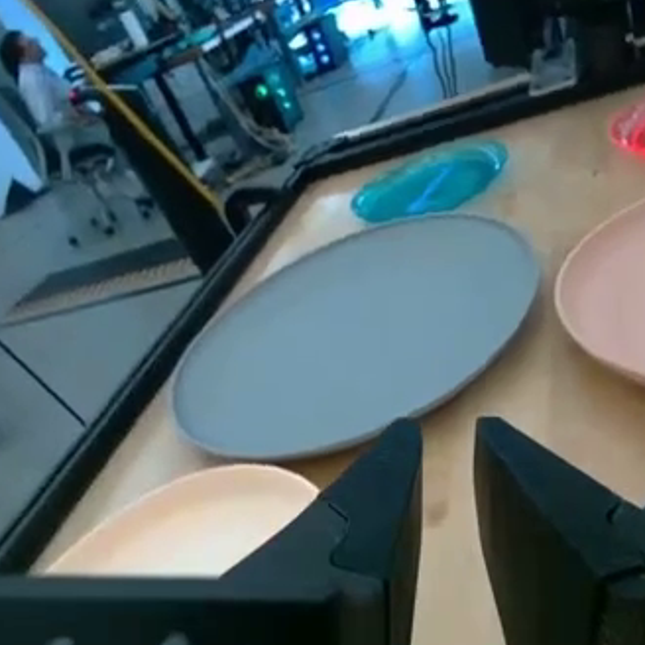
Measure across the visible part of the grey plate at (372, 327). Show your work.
Real size ≈ 25.7 cm
Edges: (180, 426), (532, 250)
Size in pixels = √((532 − 180)² + (426 − 250)²) = 394 px
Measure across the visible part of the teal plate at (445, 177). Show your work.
Real size ≈ 14.9 cm
Edges: (353, 201), (502, 167)
Size in pixels = √((502 − 353)² + (201 − 167)²) = 153 px
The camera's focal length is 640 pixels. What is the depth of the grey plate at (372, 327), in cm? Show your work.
Depth = focal length × real size / size in pixels = 640 × 25.7 / 394 = 41.7 cm
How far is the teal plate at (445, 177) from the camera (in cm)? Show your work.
Depth = focal length × real size / size in pixels = 640 × 14.9 / 153 = 62.3 cm
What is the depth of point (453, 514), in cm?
28.9
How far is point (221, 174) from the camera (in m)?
4.003
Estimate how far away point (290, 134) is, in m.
4.335
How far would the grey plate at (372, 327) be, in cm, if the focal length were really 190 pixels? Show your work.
Depth = focal length × real size / size in pixels = 190 × 25.7 / 394 = 12.4 cm
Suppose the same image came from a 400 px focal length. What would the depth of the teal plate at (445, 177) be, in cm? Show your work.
Depth = focal length × real size / size in pixels = 400 × 14.9 / 153 = 39.0 cm
